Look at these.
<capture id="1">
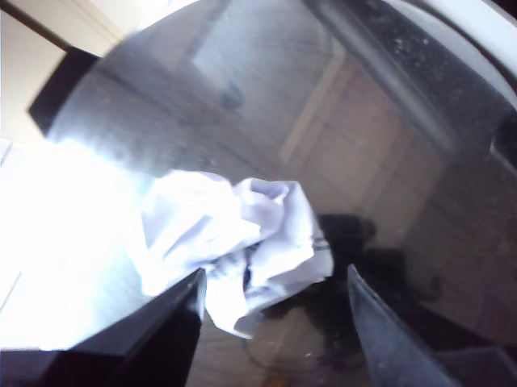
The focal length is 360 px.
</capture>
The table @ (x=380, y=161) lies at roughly 184 millimetres from the camera.
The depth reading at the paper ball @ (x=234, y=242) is 141 millimetres.
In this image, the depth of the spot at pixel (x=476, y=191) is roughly 174 millimetres.
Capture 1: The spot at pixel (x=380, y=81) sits 188 millimetres from the camera.
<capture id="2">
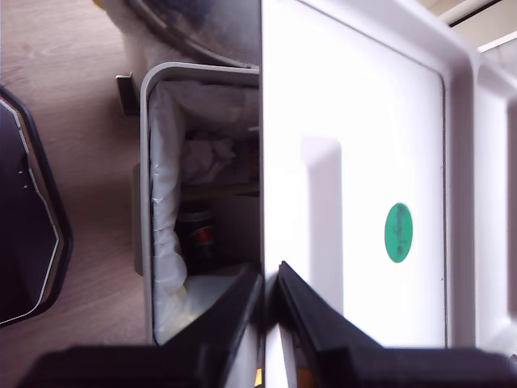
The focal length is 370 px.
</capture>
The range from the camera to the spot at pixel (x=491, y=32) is 486 millimetres.
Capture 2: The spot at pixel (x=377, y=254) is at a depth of 190 millimetres.
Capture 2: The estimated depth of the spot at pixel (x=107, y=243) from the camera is 899 millimetres.
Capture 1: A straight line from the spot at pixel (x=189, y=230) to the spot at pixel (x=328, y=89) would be 108 millimetres long.
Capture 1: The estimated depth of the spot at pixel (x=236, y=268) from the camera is 146 millimetres.
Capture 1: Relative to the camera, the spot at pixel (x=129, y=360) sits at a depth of 76 millimetres.
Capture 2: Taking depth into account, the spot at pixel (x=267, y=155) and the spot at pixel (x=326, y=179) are 49 millimetres apart.
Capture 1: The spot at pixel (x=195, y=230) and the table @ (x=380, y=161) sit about 100 millimetres from each other.
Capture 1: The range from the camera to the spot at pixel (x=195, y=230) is 141 millimetres.
